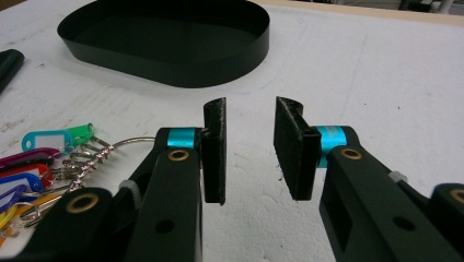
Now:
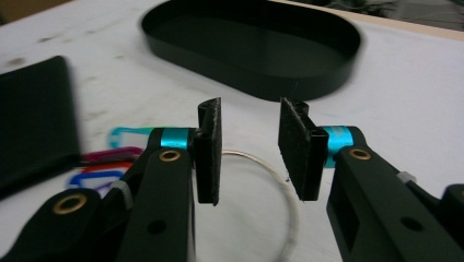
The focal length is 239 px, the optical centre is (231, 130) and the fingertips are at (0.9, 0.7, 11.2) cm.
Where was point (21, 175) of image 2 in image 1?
out of view
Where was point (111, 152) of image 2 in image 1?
[21, 155]
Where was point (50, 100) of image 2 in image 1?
out of view
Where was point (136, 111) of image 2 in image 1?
[56, 115]
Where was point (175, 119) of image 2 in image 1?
[96, 117]
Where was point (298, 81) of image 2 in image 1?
[217, 67]
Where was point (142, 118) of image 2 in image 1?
[63, 121]
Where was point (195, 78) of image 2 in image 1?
[117, 76]
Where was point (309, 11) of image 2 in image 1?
[227, 1]
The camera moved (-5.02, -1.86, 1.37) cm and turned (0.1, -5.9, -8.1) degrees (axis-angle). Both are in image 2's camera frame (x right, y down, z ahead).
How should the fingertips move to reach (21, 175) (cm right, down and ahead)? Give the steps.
In image 1: out of view, so can't triangulate
Estimated depth ≈ 18.1 cm
Right of the camera ≈ -16.1 cm
Down from the camera ≈ 3.4 cm
Offset = (right, down, depth) − fingertips = (-16.1, 3.4, 18.1) − (0.9, 0.7, 11.2) = (-17.0, 2.7, 6.9) cm
Is that point where the fingertips would close? no
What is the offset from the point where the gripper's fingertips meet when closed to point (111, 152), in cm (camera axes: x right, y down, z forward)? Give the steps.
In image 1: (21, 155)
Lens distortion: small
Corrected for the turn = (21, 155) rotated by (-0.1, 5.9, 8.1) degrees = (60, 128)
Disparity in x = 60 − 111 = -51 px
Pixels from centre = 60 − 231 = -171 px
Depth = (focal length × move right − pixels from centre × move ahead) / disparity = (239 × (-5.02) − (-171) × 1.37) / (-51) = (-1199.78 − (-234.27)) / (-51) = -965.51 / (-51) = 18.9 cm
Right of the camera = (x − centre x) × depth / focal length = (111 − 231) × 18.9 / 239 = -9.5 cm
Down from the camera = (y − centre y) × depth / focal length = (152 − 130) × 18.9 / 239 = 1.7 cm
Offset = (right, down, depth) − fingertips = (-9.5, 1.7, 18.9) − (0.9, 0.7, 11.2) = (-10.4, 1.0, 7.7) cm
Is that point where the fingertips would close? no
